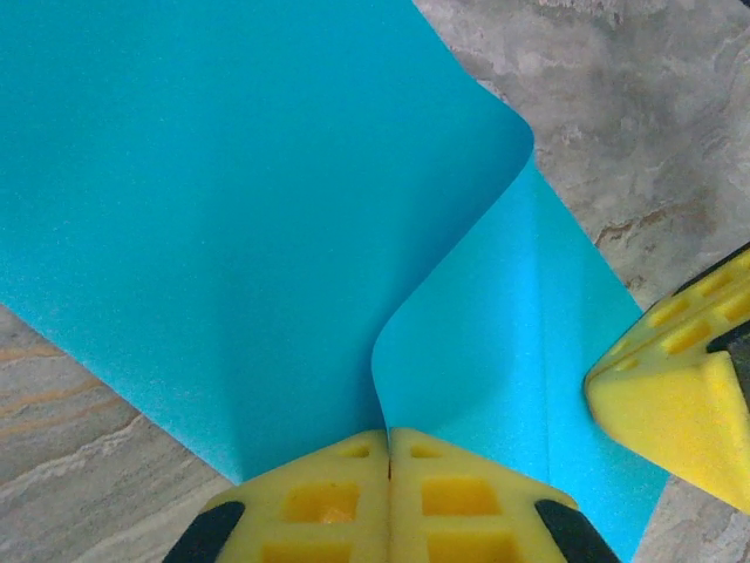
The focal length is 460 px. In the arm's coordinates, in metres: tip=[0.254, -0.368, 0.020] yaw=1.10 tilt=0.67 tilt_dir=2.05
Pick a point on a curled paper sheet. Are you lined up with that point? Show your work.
Curled paper sheet: pixel (234, 211)
Going straight down, the gripper lands at: (384, 453)
Gap right in the picture ≈ -0.030 m
Gap up in the picture ≈ 0.046 m
Picture right, in the arm's axes = (cos(yaw), sin(yaw)) = (cos(1.10), sin(1.10)) = (0.454, 0.891)
Picture up, in the arm's axes = (-sin(yaw), cos(yaw)) = (-0.891, 0.454)
Move = gap right × picture right + gap up × picture up = -0.030 × (0.454, 0.891) + 0.046 × (-0.891, 0.454) = (-0.055, -0.006) m
Goal = tip + move = (0.254, -0.368) + (-0.055, -0.006) = (0.199, -0.374) m
Distance to move = √((-0.055)² + (-0.006)²) = 0.055 m
Lined up (within 0.02 m)? 0.055 ≥ 0.02, so no
